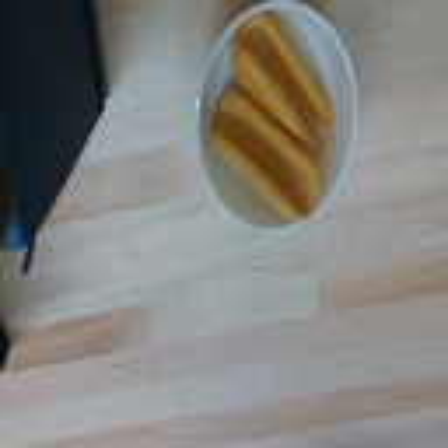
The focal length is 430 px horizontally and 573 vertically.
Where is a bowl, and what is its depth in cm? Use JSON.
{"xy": [320, 47], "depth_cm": 31.0}
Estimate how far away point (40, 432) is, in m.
0.445
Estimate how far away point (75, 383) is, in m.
0.425
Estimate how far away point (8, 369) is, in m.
0.417
